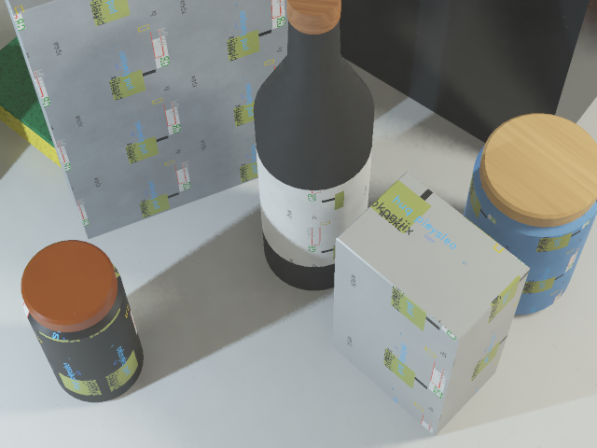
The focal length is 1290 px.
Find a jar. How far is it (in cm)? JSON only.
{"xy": [536, 199], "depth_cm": 82.1}
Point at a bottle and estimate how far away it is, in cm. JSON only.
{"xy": [312, 147], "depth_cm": 78.6}
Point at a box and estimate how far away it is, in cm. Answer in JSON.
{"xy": [423, 301], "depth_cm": 76.4}
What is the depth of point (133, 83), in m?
0.834
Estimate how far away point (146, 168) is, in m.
0.926
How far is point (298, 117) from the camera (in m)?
0.774
